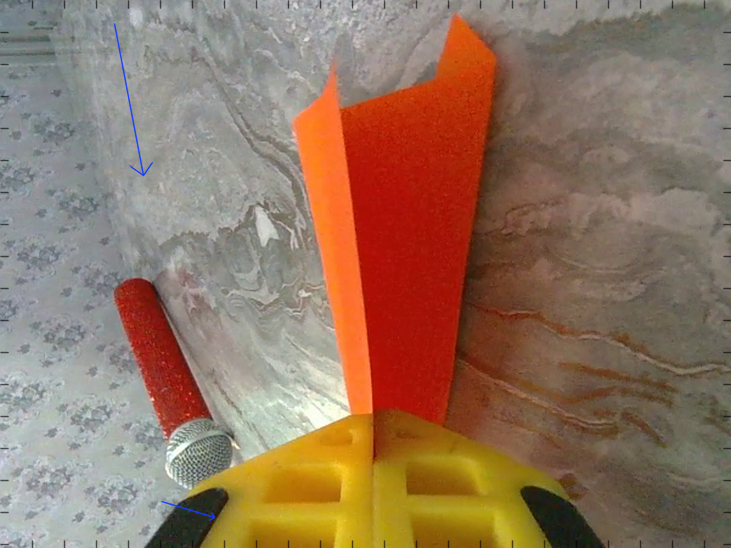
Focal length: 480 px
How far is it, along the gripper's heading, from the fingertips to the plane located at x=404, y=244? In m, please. 0.027
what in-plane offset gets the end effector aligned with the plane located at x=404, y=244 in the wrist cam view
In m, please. right by 0.007 / up by 0.029
